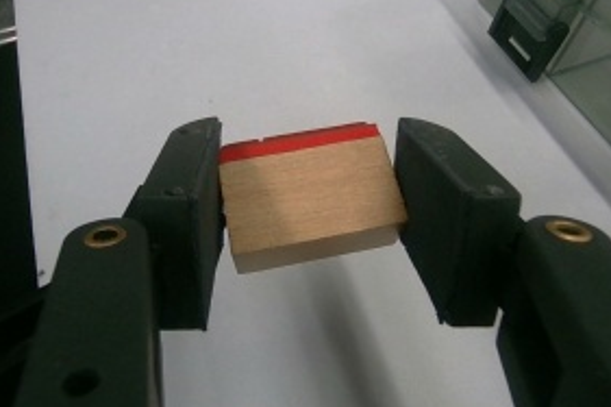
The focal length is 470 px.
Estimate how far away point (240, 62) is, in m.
0.188
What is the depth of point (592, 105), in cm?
15.6
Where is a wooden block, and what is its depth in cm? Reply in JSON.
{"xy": [309, 183], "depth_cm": 9.6}
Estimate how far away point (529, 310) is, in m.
0.067
